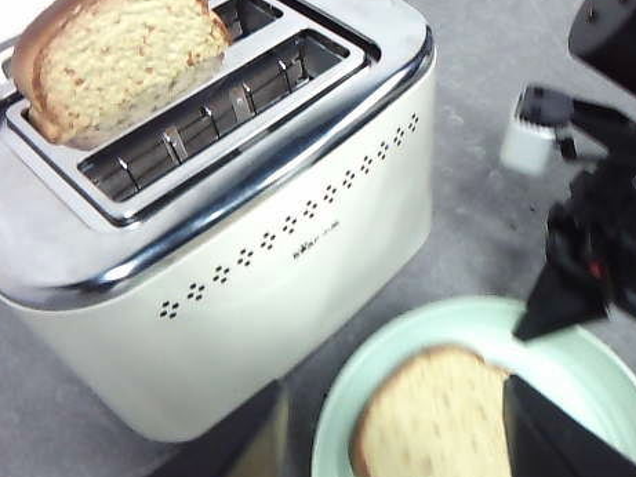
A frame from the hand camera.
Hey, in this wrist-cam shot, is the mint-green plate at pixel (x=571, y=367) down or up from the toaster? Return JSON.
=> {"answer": "down"}
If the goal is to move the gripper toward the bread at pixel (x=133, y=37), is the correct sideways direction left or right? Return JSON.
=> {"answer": "left"}
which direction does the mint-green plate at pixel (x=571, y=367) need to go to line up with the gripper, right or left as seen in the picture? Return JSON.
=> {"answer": "left"}
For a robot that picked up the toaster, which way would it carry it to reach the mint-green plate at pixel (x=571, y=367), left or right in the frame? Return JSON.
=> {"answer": "right"}
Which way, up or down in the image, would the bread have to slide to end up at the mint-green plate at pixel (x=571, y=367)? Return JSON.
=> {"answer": "down"}
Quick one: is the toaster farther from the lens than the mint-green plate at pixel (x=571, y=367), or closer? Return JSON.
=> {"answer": "closer"}
